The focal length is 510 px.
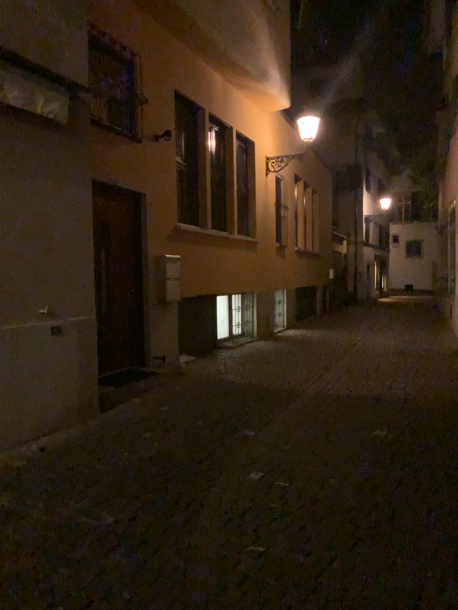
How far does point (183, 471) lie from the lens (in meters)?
3.68

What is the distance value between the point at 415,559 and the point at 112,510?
1733 mm

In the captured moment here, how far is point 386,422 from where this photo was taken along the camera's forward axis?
465cm

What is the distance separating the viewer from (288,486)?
3.43 metres

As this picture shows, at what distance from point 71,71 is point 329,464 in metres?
4.00

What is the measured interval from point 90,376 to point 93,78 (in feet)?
9.55

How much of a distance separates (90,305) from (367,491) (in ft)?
10.0

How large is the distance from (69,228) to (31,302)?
814 mm

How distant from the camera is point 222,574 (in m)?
2.47

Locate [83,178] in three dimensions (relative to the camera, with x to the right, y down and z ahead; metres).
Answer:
(-1.37, -1.13, 4.80)

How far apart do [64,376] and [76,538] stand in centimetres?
203

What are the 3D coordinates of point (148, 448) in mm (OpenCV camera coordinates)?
(-651, 1218, 4117)

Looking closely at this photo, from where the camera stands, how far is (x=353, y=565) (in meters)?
2.52

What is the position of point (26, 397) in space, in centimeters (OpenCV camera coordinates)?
(-167, 83, 419)

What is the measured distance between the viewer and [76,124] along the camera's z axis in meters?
4.62

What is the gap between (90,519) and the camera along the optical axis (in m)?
2.96

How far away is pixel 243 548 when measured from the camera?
8.82 feet

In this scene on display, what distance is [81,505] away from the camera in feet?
10.3
